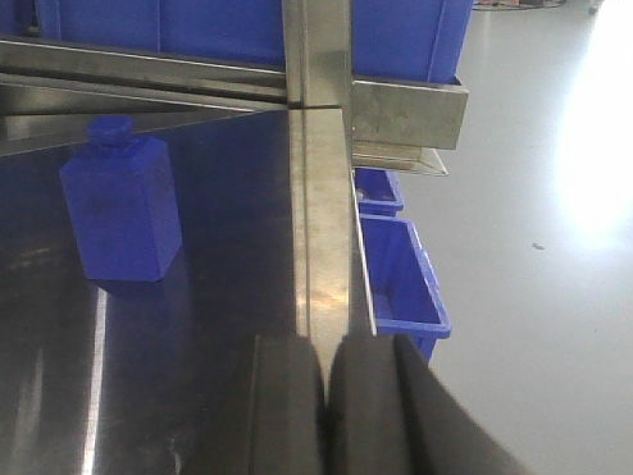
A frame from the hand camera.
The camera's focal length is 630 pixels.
Prompt: Using depth, how far is the spot at pixel (7, 325) from the spot at pixel (136, 333)? I need it in cm.
Response: 6.7

Prompt: Tell me the distance from the viewpoint to the spot at pixel (136, 333). I need it in cm.
Response: 31.5

Prompt: So how far away from us is the spot at pixel (303, 311) in this picture? I need it in cm.
Response: 32.6

Prompt: Distance between the spot at pixel (390, 105) and the spot at pixel (372, 451) please
I need it in cm.
Response: 59.9

Prompt: I want to know how far the spot at pixel (372, 451) is from the camera. I need it in cm.
Response: 8.5

Prompt: What depth does the camera see the spot at pixel (359, 346) at? I need it in cm.
Response: 10.5

Prompt: The spot at pixel (7, 325) vs the spot at pixel (246, 410), which is nearer the lens?
Response: spot at pixel (246, 410)

